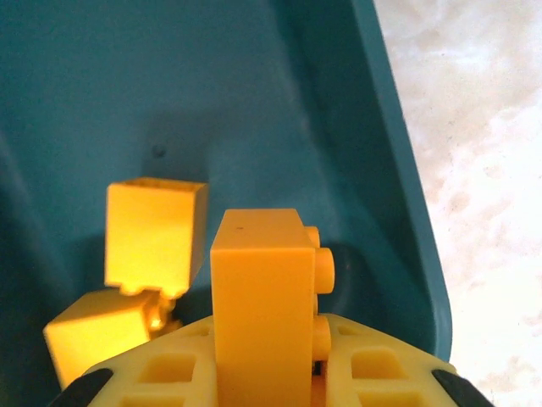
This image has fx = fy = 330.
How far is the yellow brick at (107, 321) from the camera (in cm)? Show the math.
True size ≈ 4.5 cm
Edge pixels: (51, 354), (157, 294)
Size in pixels = √((157 - 51)² + (354 - 294)²) = 122 px
Distance from the camera = focal length × true size / size in pixels = 330 × 4.5 / 122 = 12.2 cm
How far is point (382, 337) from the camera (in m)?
0.074
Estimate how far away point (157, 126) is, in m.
0.148
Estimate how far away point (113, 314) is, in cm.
12.8
